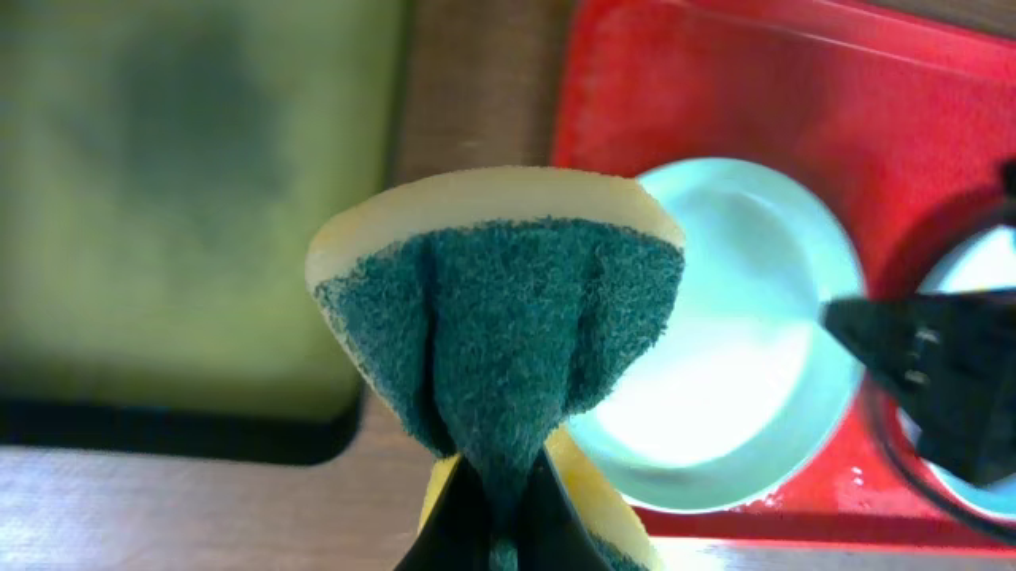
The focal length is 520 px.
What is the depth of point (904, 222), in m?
0.304
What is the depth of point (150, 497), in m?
0.248
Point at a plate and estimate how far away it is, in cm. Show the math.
Position in the image: (718, 417)
Opposite edges: (683, 512), (780, 174)
Span in pixels = √((780 - 683)² + (512 - 174)²) = 352 px
True span ≈ 19.5 cm
Depth = focal length · true span / span in pixels = 520 · 19.5 / 352 = 28.8 cm
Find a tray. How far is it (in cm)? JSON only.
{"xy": [851, 94], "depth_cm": 29.0}
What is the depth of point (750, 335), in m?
0.293
